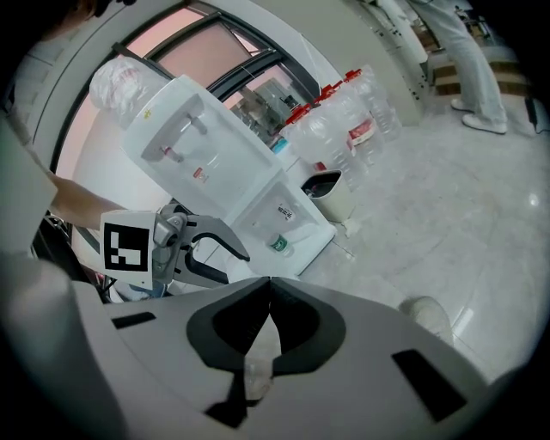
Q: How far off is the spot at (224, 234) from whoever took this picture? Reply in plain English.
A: From the viewpoint of this photo, the spot at (224, 234) is 17.9 cm away.
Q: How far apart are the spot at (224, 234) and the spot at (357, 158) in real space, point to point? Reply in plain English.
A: The straight-line distance between the spot at (224, 234) and the spot at (357, 158) is 72.5 cm.
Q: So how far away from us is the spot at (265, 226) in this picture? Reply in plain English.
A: The spot at (265, 226) sits 53.6 cm from the camera.
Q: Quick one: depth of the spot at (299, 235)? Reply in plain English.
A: The estimated depth of the spot at (299, 235) from the camera is 58.3 cm.
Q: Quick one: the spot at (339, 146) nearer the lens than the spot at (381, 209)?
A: no
